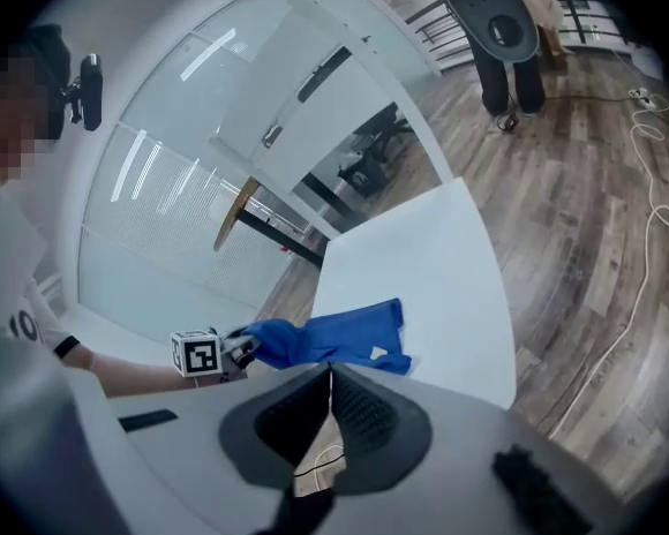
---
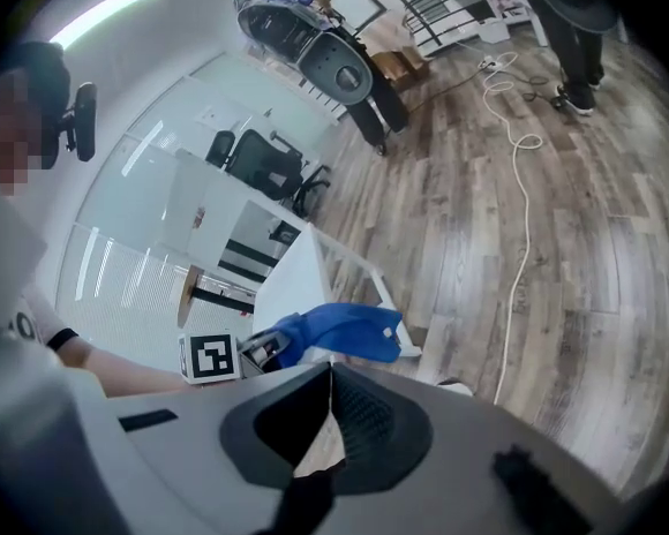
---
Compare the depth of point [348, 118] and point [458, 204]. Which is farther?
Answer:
Point [348, 118]
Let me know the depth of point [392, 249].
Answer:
80cm
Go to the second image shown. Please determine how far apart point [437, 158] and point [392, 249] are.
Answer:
57cm
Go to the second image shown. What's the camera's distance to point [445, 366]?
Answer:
45cm
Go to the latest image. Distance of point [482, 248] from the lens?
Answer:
49cm
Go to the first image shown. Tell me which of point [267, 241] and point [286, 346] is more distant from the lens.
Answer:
Point [267, 241]
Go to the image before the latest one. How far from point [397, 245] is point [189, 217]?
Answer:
189cm
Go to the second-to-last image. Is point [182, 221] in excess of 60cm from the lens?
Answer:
Yes
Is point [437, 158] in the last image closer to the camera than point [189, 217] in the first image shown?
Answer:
Yes
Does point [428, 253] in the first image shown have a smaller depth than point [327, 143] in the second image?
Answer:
Yes
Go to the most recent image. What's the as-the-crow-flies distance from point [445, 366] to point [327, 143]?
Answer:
318cm
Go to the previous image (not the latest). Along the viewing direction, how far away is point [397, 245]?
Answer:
34cm
